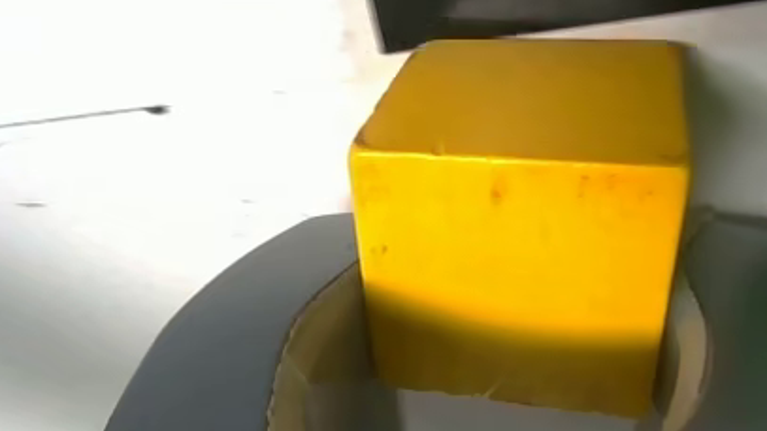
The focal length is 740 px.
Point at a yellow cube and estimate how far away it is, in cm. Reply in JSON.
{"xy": [519, 166], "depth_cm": 8.7}
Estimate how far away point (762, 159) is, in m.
0.120
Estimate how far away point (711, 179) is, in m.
0.125
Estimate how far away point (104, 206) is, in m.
0.175
